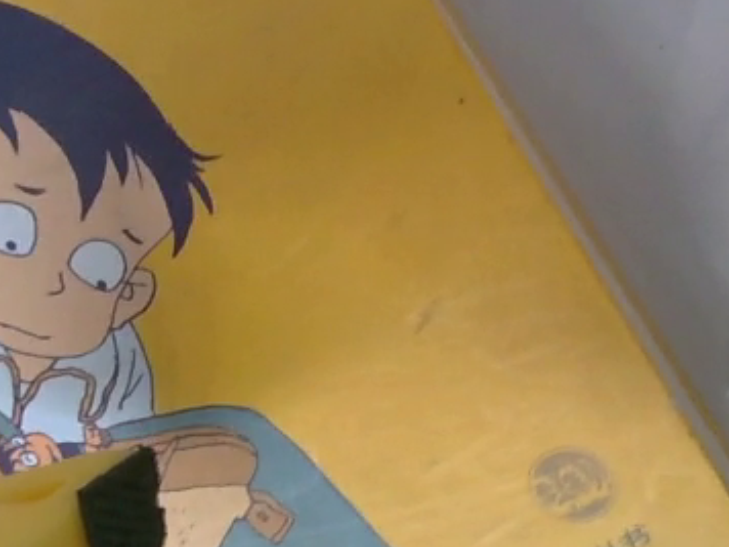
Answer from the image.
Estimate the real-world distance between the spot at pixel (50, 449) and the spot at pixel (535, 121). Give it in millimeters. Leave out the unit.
76

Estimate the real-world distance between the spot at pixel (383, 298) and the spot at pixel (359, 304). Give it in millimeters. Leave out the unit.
3

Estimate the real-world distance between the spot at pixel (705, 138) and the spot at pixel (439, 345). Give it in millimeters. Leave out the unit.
40

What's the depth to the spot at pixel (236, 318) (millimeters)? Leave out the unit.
101

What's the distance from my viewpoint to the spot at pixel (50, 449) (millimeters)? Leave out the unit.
113

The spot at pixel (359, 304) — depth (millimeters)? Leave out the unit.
97

